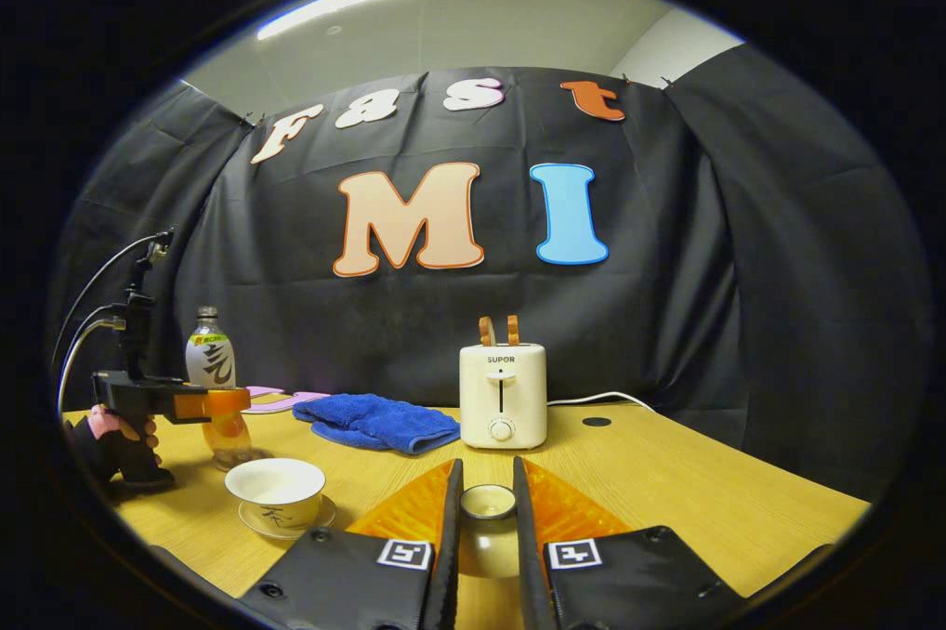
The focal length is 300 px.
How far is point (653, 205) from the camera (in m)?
0.60
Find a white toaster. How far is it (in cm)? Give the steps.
Position in the image: (502, 369)
Opposite edges: (460, 392), (545, 392)
Span in pixels = 545 − 460 = 85 px
True span ≈ 12.3 cm
Depth = focal length × true span ÷ span in pixels = 300 × 12.3 ÷ 85 = 43.4 cm
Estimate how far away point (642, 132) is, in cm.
60.4
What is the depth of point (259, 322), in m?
0.73
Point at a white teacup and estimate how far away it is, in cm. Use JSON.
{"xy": [279, 485], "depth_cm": 17.2}
